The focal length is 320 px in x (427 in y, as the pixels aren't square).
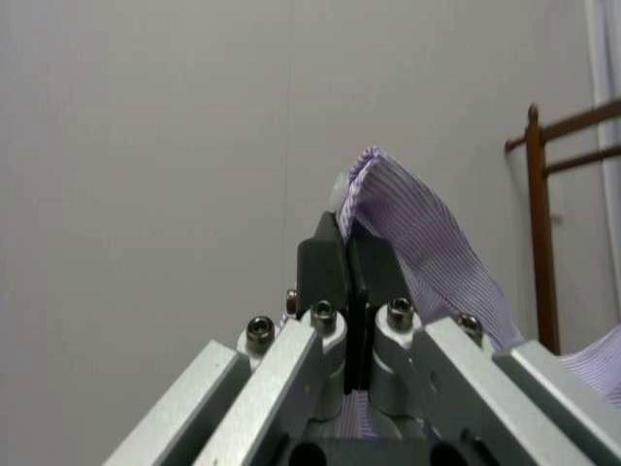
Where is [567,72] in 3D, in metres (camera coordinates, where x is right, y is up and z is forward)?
(0.879, 0.414, 1.058)

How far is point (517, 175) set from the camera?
3.135 feet

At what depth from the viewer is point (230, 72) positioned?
709 mm

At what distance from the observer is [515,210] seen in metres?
0.94

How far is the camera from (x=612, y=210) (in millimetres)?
1067

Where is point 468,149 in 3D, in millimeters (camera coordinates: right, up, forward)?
(462, 186, 905)

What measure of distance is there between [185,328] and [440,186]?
69.4cm

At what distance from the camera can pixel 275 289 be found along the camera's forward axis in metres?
0.69

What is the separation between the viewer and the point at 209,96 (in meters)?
0.69

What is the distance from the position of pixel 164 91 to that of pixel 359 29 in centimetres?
50.3

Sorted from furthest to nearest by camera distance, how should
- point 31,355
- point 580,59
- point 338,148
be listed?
point 580,59, point 338,148, point 31,355

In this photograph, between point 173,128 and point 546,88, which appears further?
point 546,88

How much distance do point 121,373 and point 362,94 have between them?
713 millimetres

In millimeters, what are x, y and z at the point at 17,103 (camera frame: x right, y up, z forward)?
(-547, 185, 585)

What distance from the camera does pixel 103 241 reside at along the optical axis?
1.958 ft

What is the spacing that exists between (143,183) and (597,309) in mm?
1334

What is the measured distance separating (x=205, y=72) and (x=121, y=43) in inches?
6.58

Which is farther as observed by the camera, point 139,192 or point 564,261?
point 564,261

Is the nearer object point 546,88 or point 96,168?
point 96,168

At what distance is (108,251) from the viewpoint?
0.60m

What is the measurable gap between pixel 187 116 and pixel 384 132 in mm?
484

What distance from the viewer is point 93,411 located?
0.56m

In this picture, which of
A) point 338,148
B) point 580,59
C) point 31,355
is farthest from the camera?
point 580,59
